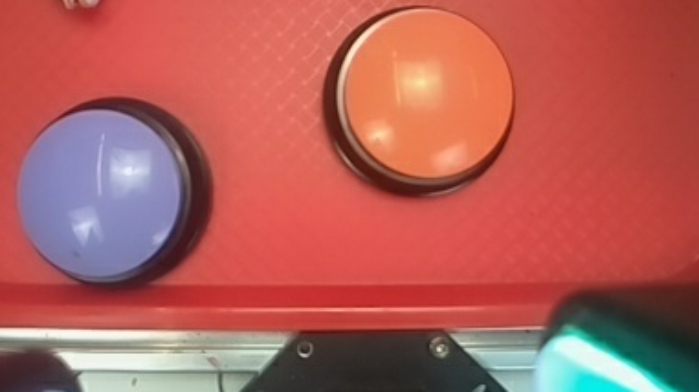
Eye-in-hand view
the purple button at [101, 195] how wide Looks like 2.7 inches.
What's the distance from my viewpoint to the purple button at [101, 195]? About 9.7 inches from the camera.
